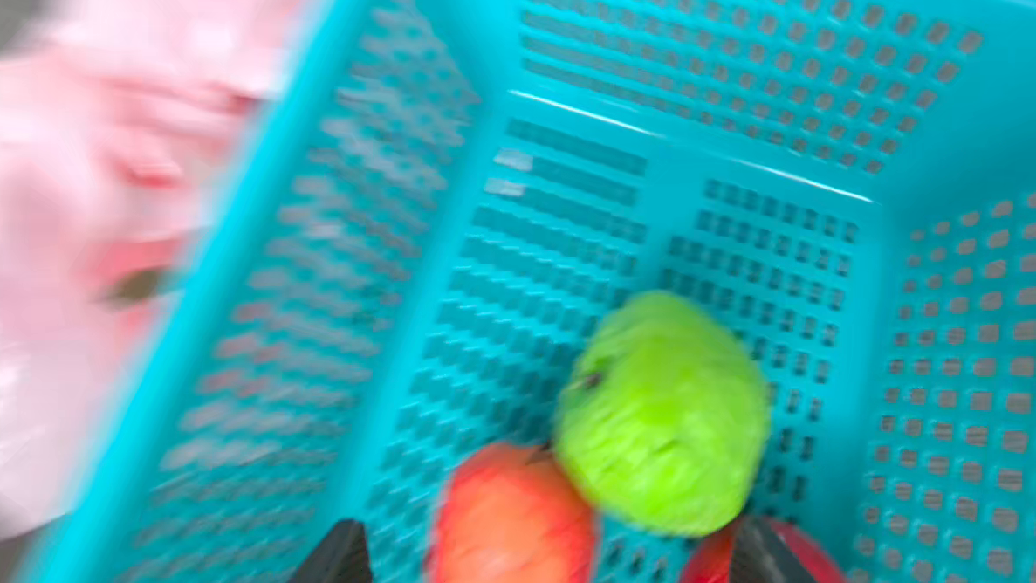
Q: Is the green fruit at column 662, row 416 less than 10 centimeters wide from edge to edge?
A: yes
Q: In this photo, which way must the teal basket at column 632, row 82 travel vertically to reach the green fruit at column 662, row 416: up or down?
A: down
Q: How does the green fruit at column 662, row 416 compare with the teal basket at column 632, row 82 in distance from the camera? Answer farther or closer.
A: closer
